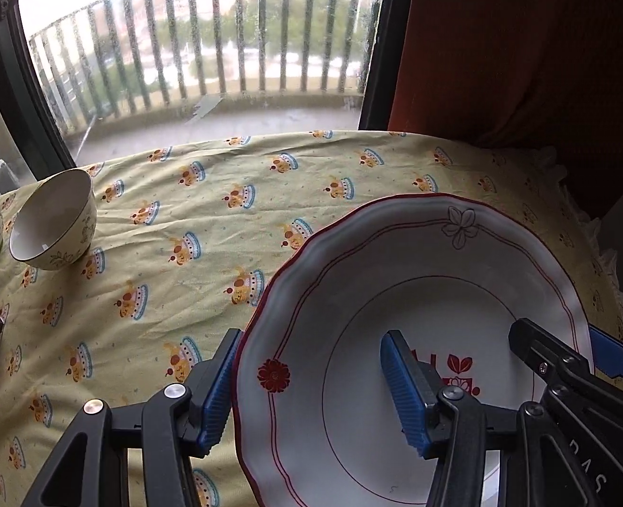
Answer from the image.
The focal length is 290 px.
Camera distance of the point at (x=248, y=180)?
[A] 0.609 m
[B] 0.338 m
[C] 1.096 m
[B] 0.338 m
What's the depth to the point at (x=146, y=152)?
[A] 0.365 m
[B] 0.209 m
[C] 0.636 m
[A] 0.365 m
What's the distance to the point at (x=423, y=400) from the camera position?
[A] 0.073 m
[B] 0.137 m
[A] 0.073 m
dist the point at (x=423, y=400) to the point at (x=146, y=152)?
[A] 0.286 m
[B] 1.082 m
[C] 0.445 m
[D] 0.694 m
[C] 0.445 m
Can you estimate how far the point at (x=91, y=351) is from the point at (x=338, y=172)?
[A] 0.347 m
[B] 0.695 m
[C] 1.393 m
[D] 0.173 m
[A] 0.347 m
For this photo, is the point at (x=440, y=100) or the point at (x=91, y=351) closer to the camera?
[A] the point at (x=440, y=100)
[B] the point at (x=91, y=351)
[B] the point at (x=91, y=351)
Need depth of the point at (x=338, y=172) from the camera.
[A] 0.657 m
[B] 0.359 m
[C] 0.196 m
[B] 0.359 m
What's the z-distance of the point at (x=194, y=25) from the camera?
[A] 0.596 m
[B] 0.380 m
[B] 0.380 m
